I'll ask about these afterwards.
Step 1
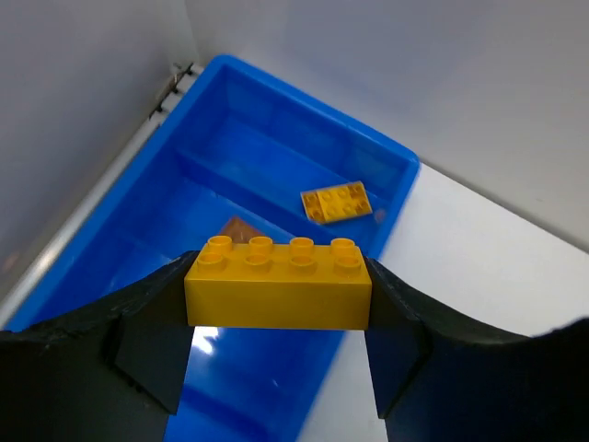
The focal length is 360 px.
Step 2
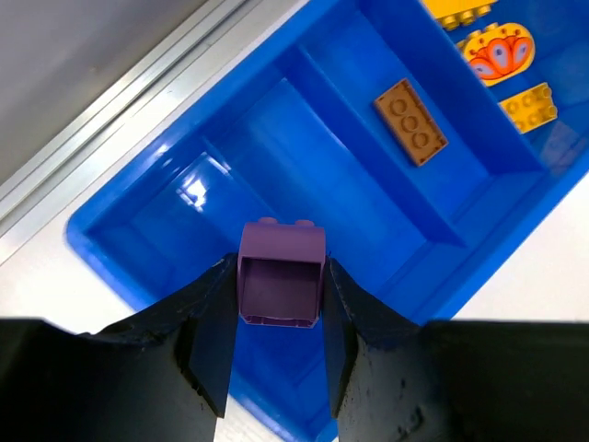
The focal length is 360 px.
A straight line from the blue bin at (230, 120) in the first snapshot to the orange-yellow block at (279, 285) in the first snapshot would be 30 centimeters long.
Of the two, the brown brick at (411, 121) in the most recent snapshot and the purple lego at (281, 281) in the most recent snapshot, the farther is the brown brick.
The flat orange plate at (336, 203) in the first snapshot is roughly 3 centimeters across.
